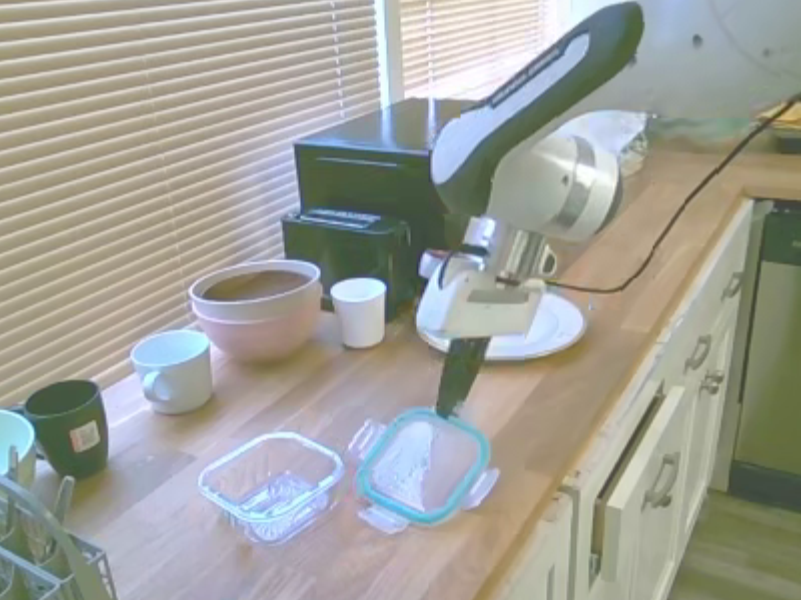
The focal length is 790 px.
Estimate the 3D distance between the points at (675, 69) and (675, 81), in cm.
0.8
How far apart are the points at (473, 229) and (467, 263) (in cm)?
4.5
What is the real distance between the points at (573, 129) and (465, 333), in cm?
22.9
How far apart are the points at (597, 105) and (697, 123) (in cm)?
7.1
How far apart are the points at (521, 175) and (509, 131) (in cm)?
6.8
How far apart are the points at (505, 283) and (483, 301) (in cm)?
3.0
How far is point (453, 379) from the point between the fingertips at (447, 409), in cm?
4.2
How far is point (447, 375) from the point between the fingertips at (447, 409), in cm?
4.4
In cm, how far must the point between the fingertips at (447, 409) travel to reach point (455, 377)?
4.6
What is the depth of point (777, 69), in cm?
49.1
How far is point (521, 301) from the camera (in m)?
0.901
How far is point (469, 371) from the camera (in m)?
0.878
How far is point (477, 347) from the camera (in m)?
0.871
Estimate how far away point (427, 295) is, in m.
0.790
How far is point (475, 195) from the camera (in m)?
0.688
